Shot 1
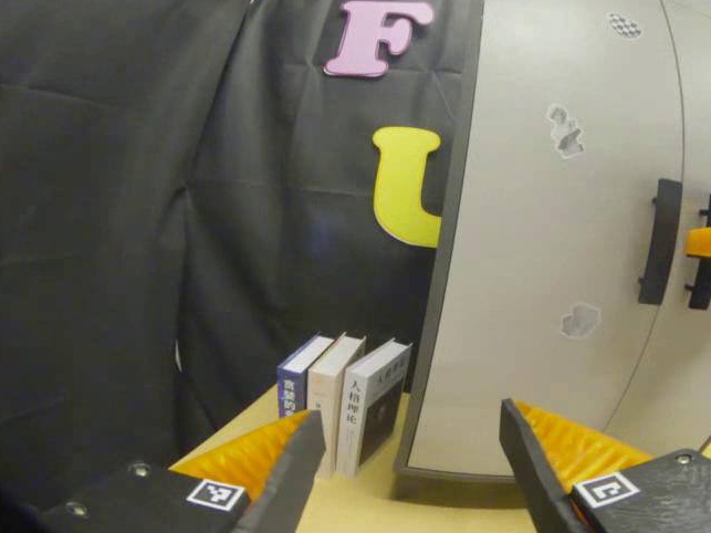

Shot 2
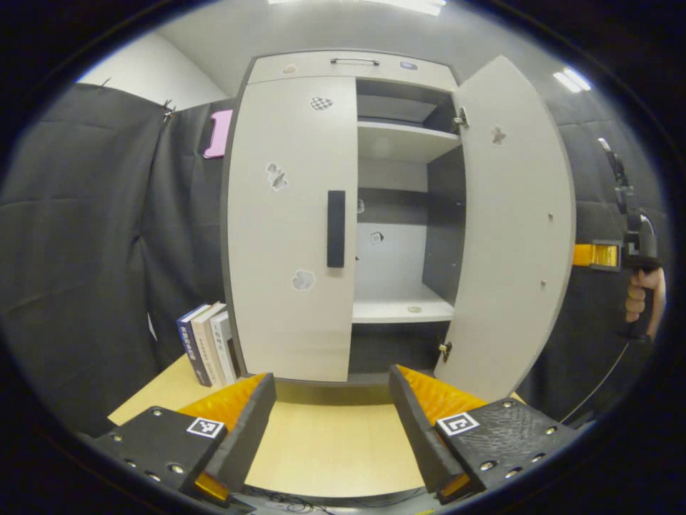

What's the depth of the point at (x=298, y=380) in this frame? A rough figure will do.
50 cm

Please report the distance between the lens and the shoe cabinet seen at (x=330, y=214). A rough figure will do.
39 cm

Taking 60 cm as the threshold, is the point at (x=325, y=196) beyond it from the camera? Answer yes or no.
no

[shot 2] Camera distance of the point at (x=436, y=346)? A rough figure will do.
57 cm

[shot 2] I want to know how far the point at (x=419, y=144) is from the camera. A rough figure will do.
51 cm

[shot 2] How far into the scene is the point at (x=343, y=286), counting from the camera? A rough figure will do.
45 cm

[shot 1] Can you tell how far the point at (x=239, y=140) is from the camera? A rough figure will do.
89 cm

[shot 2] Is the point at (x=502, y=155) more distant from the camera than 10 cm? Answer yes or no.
yes

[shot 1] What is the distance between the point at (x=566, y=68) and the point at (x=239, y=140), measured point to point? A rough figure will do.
84 cm

